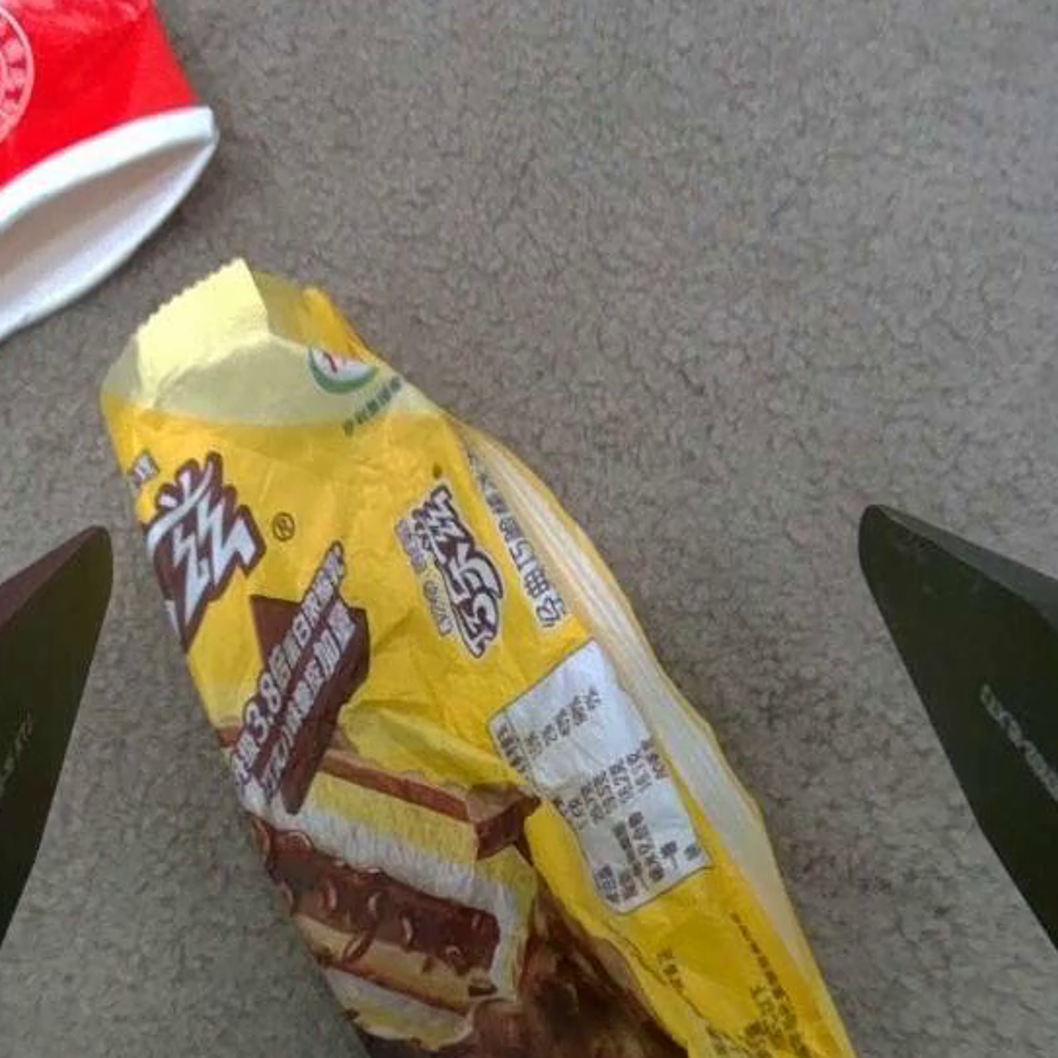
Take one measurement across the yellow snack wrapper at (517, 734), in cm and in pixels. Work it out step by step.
Real size ≈ 7.2 cm
Endpoints: (271, 875), (655, 656)
Size in pixels = √((655 - 271)² + (875 - 656)²) = 442 px
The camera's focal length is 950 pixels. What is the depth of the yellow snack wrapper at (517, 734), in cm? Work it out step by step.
Depth = focal length · real size / size in pixels = 950 · 7.2 / 442 = 15.5 cm
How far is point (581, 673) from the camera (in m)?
0.16
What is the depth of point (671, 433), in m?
0.20
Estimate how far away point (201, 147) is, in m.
0.21
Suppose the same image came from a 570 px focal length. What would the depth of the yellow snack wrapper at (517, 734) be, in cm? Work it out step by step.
Depth = focal length · real size / size in pixels = 570 · 7.2 / 442 = 9.3 cm
